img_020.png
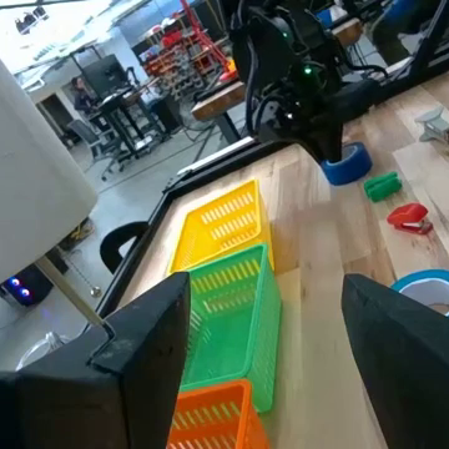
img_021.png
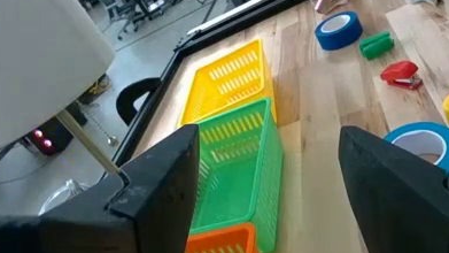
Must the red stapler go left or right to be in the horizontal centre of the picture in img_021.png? Left.
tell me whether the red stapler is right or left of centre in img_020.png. Right.
